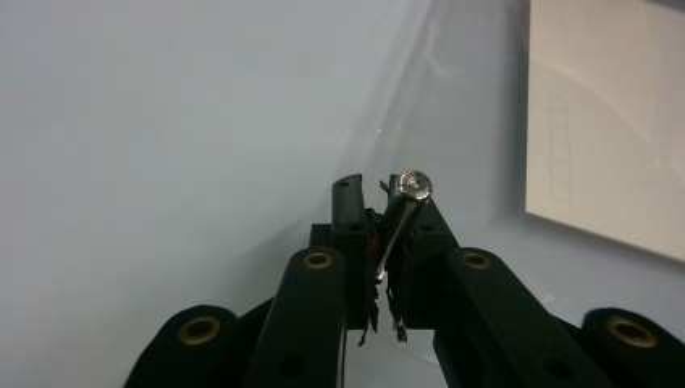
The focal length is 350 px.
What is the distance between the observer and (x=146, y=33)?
0.198 m

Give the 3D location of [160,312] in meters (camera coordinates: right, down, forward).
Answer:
(-0.065, 0.042, 0.124)

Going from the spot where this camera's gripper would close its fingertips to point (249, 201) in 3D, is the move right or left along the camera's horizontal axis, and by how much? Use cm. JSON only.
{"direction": "left", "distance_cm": 4.9}

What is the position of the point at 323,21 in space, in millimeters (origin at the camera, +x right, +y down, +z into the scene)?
(-11, -105, 213)

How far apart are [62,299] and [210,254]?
0.171 feet

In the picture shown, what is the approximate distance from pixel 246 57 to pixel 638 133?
0.708 ft

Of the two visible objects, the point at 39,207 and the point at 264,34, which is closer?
the point at 39,207

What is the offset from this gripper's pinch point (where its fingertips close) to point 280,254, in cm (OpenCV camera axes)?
(-3.4, 2.2, 2.7)

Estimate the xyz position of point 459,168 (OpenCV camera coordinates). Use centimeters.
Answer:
(5.5, -1.2, 16.5)

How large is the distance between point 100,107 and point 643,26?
0.336 metres

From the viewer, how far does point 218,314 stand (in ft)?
0.213

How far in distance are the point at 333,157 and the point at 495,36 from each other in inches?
5.54

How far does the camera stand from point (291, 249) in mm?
140

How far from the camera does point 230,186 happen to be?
152 millimetres

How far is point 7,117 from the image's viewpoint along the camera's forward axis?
0.162 m

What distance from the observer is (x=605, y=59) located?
0.708ft

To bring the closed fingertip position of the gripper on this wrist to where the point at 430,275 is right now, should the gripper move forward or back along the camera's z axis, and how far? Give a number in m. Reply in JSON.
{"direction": "back", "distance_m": 0.030}

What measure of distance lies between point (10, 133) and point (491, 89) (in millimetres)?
238

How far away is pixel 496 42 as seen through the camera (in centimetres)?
21.6

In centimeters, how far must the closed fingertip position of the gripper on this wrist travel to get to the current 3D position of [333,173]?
5.1

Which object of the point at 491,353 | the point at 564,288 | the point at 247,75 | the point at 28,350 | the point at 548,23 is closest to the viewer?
the point at 491,353

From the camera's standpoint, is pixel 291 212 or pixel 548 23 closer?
pixel 291 212

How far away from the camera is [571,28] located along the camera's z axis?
22.9cm

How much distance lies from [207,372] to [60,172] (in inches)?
5.65

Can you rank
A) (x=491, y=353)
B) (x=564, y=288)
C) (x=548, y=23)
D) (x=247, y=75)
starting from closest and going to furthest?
(x=491, y=353)
(x=564, y=288)
(x=247, y=75)
(x=548, y=23)

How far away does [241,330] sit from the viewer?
0.065 meters

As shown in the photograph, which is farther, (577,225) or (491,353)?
(577,225)
